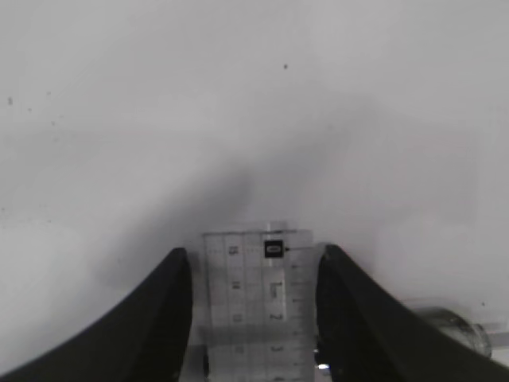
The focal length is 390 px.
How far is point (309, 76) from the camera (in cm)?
11.0
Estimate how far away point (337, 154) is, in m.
0.114
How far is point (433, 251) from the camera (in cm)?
11.8
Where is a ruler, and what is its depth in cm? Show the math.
Location: (260, 278)
Endpoints: (209, 305), (313, 302)
Size in pixels = sqrt((313 - 209)**2 + (305 - 302)**2) = 104 px
Actual size ~ 3.2 cm
Depth = focal length * actual size / size in pixels = 390 * 3.2 / 104 = 12.0 cm
